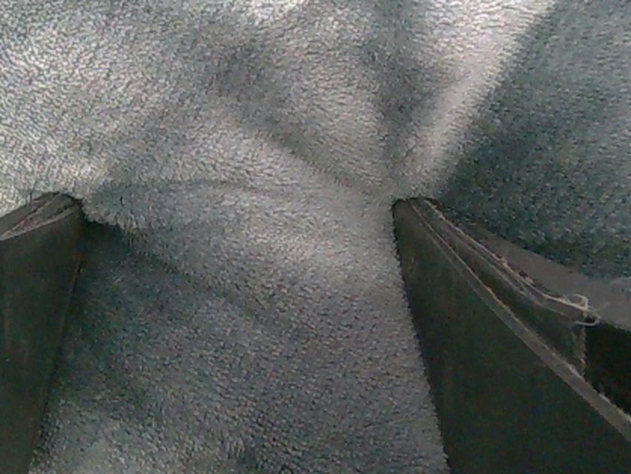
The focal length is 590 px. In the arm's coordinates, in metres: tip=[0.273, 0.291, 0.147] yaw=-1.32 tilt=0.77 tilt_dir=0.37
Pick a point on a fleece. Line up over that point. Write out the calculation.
Fleece: at (242, 80)
Spot straight below the gripper: (243, 224)
Offset right in the image ≈ 0.000 m
Offset up in the image ≈ 0.036 m
Image right, in the arm's axes = (cos(yaw), sin(yaw)) = (cos(-1.32), sin(-1.32)) = (0.248, -0.969)
Image up, in the arm's axes = (-sin(yaw), cos(yaw)) = (0.969, 0.248)
Move = offset right * image right + offset up * image up = 0.000 * (0.248, -0.969) + 0.036 * (0.969, 0.248) = (0.035, 0.009) m
Goal = tip + move = (0.273, 0.291) + (0.035, 0.009) = (0.308, 0.300) m
Distance to move = sqrt(0.035^2 + 0.009^2) = 0.036 m
Lined up before the move (within 0.02 m)? 0.036 >= 0.02, so no
